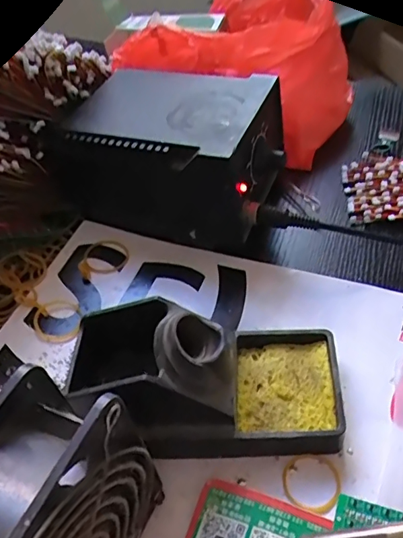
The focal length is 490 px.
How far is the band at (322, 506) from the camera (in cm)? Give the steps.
Opposite edges: (318, 455), (318, 514)
Real size ≈ 3.3 cm
Apparent size = 514 − 455 = 59 px
Distance from the camera = focal length × real size / apparent size = 490 × 3.3 / 59 = 27.4 cm
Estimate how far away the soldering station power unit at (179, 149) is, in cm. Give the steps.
Opposite edges: (46, 157), (285, 157)
Real size ≈ 19.3 cm
Apparent size = 285 − 46 = 239 px
Distance from the camera = focal length × real size / apparent size = 490 × 19.3 / 239 = 39.6 cm
